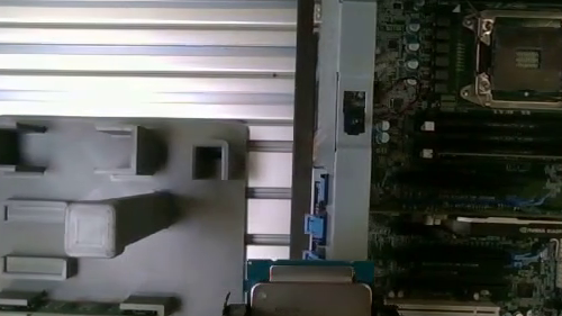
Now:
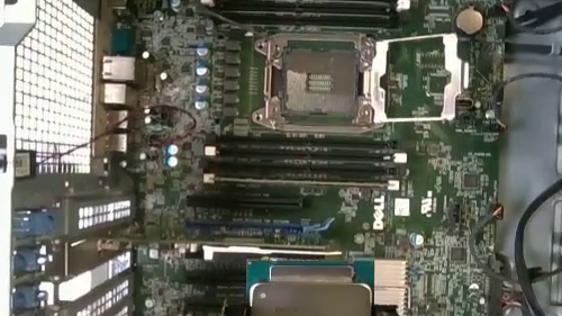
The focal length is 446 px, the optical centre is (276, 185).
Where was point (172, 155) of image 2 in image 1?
[384, 131]
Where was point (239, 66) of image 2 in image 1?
[449, 43]
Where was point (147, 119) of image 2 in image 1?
hidden
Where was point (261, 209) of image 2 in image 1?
[467, 186]
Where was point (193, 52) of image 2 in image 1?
[401, 28]
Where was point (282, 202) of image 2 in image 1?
[488, 179]
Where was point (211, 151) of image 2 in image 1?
[430, 126]
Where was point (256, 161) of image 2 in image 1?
[466, 137]
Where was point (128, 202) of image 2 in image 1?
hidden
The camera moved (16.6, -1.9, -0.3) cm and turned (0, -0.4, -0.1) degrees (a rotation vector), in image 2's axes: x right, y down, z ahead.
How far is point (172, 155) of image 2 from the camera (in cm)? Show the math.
In image 1: (384, 131)
Lens distortion: small
Corrected for the turn = (384, 131) rotated by (0, 0.4, 0.1) degrees = (387, 131)
Shift in x = 387 − 172 = 215 px
Pixels from centre = 387 − 276 = 111 px
Depth = (focal length × move right − pixels from centre × move ahead) / shift = (446 × 16.6 − 111 × (-0.3)) / 215 = (7403.6 − (-33.3)) / 215 = 7436.9 / 215 = 34.6 cm
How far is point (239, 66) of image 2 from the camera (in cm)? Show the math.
In image 1: (449, 43)
Lens distortion: small
Corrected for the turn = (449, 43) rotated by (0, 0.4, 0.1) degrees = (453, 43)
Shift in x = 453 − 239 = 214 px
Pixels from centre = 453 − 276 = 177 px
Depth = (focal length × move right − pixels from centre × move ahead) / shift = (446 × 16.6 − 177 × (-0.3)) / 214 = (7403.6 − (-53.1)) / 214 = 7456.7 / 214 = 34.8 cm
